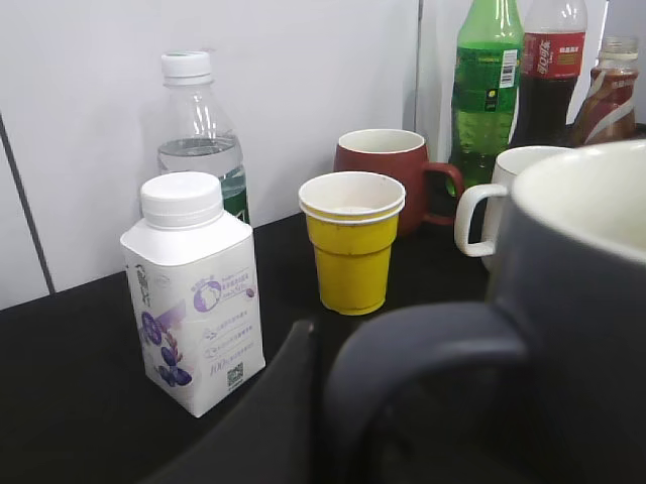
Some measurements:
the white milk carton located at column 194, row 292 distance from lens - 24.1 centimeters
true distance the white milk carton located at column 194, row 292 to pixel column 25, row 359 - 14.8 centimeters
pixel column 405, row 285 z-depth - 36.7 centimeters
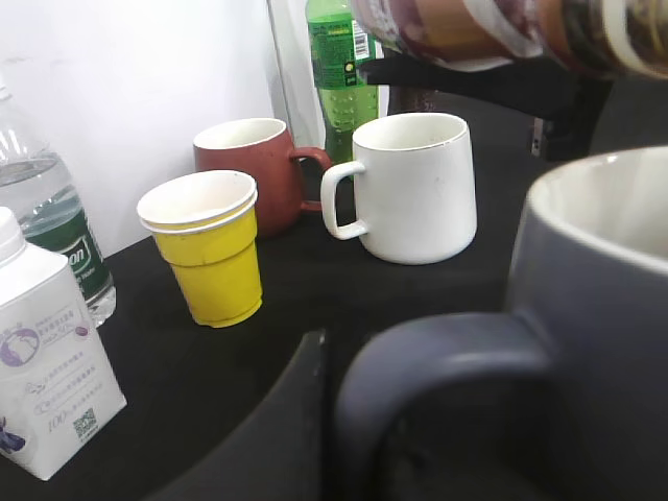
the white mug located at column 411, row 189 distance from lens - 33.3 centimeters
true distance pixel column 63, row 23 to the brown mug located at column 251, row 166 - 17.0 centimeters
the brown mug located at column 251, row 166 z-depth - 39.4 centimeters
